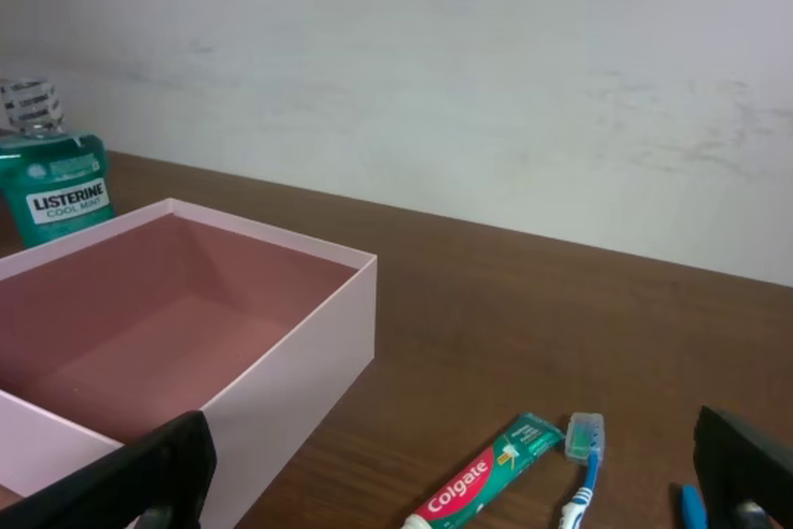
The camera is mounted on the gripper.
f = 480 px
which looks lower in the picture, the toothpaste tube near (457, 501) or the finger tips the toothpaste tube near (457, 501)
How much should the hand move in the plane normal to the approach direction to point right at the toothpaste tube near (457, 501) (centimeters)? right 0.8 centimeters, then down 15.7 centimeters
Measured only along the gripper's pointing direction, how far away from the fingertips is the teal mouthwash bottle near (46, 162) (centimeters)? approximately 28.9 centimeters
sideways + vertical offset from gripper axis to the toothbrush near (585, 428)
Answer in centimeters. right 9.5 centimeters, then down 16.3 centimeters
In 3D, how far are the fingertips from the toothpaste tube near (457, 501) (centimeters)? approximately 19.2 centimeters
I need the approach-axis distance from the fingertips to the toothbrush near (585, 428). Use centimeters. approximately 17.4 centimeters
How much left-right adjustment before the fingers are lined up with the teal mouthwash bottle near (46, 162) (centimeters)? left 30.7 centimeters
